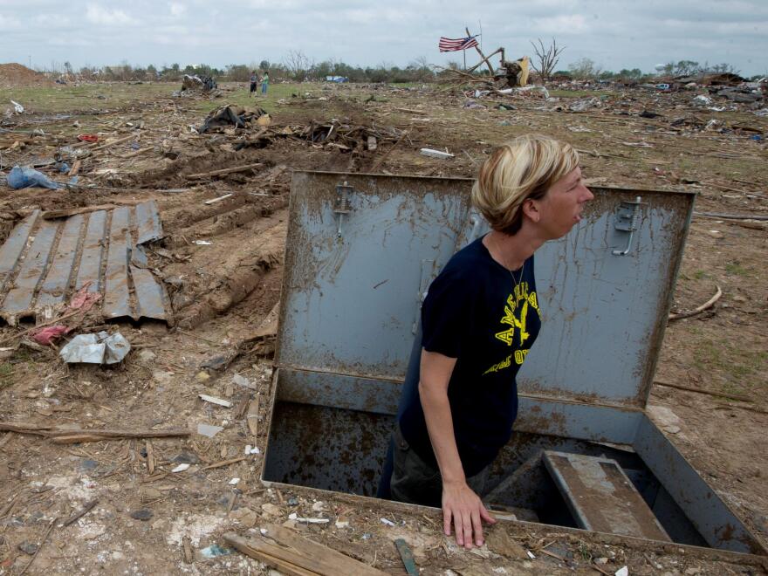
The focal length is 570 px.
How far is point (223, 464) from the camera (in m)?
2.639
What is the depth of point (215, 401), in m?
3.225
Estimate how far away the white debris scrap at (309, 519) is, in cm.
223.4
